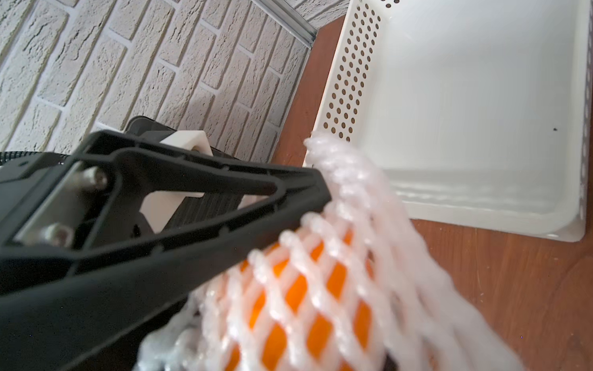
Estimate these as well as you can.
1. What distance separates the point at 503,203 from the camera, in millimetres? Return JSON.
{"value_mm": 238}
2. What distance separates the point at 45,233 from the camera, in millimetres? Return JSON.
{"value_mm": 60}
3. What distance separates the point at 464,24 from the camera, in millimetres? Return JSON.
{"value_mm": 316}
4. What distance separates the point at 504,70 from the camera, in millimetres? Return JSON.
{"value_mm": 267}
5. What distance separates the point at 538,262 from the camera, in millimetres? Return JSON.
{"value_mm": 215}
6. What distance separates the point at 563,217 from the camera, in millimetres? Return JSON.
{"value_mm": 151}
